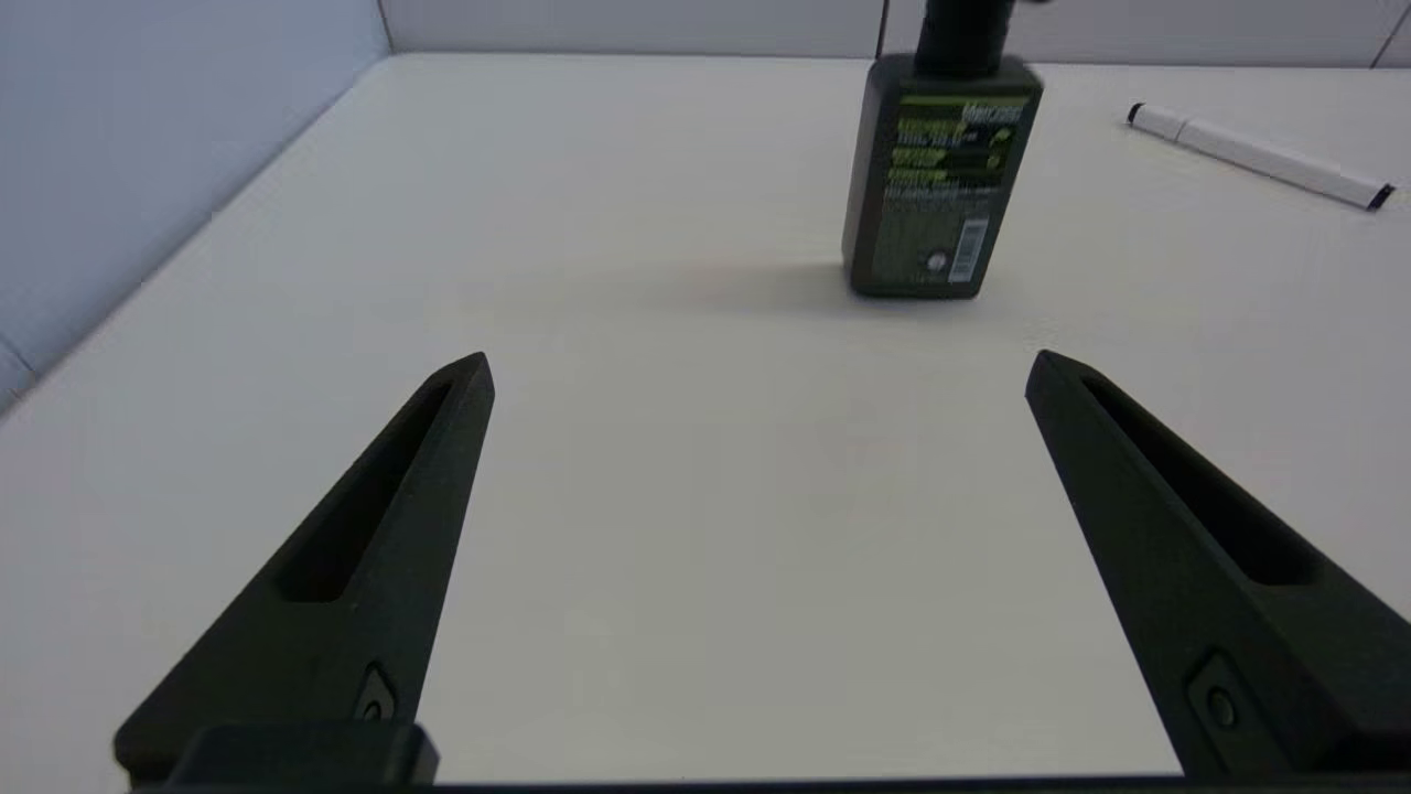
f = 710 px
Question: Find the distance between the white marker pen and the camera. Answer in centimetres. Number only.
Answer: 42.9

